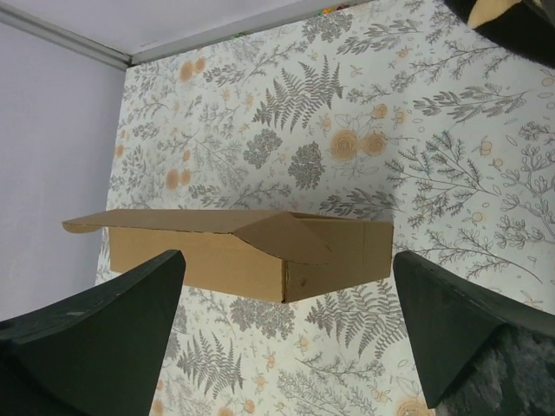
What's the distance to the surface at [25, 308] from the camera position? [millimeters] Looks like 796 millimeters.
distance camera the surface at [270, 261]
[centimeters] Maybe 27.5 centimeters.
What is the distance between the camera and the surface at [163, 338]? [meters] The surface at [163, 338] sits about 0.128 meters away.
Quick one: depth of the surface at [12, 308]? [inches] 31.1 inches or so.
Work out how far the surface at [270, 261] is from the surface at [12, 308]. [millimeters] I'd say 771 millimeters.
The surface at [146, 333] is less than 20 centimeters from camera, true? Yes.
